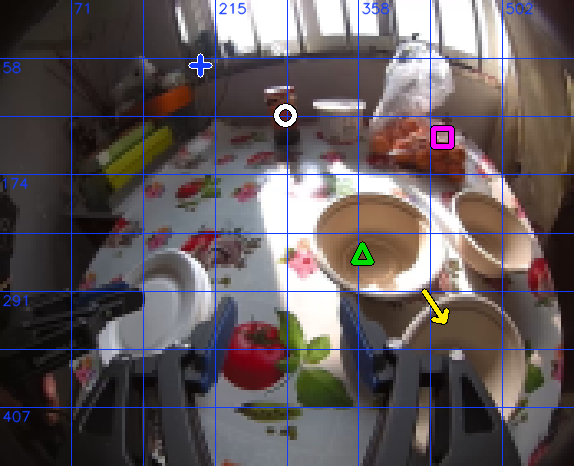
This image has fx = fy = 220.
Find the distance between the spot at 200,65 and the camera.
55.1 centimeters from the camera.
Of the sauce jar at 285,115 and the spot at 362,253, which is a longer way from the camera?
I'd go with the sauce jar at 285,115.
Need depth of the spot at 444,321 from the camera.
It's roughly 13.8 centimeters from the lens.
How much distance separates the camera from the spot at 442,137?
It's roughly 29.3 centimeters from the lens.
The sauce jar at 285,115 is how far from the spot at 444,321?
Approximately 46.8 centimeters.
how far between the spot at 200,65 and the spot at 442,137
Roughly 78.8 centimeters.
